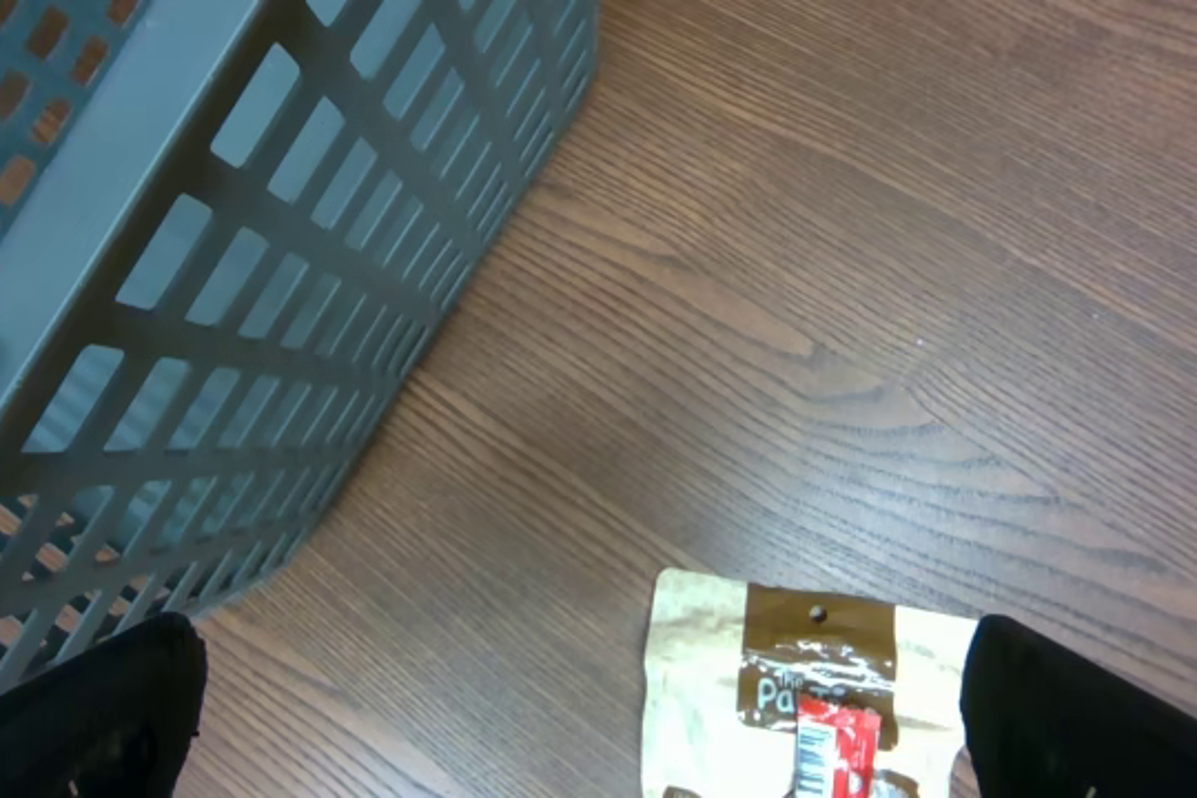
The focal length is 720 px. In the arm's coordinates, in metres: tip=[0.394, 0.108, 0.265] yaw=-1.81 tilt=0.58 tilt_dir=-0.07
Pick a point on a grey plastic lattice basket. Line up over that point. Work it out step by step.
Grey plastic lattice basket: pixel (240, 198)
Where the gripper would land: (632, 526)
Gap right in the image ≈ -0.080 m
Gap up in the image ≈ 0.084 m
Image right, in the arm's axes = (cos(yaw), sin(yaw)) = (cos(-1.81), sin(-1.81)) = (-0.237, -0.972)
Image up, in the arm's axes = (-sin(yaw), cos(yaw)) = (0.972, -0.237)
Move = gap right × image right + gap up × image up = -0.080 × (-0.237, -0.972) + 0.084 × (0.972, -0.237) = (0.101, 0.058) m
New position = tip + move = (0.394, 0.108) + (0.101, 0.058) = (0.495, 0.166) m
Length of the move = √(0.101² + 0.058²) = 0.116 m
Lined up before moving (within 0.02 m)? 0.116 ≥ 0.02, so no
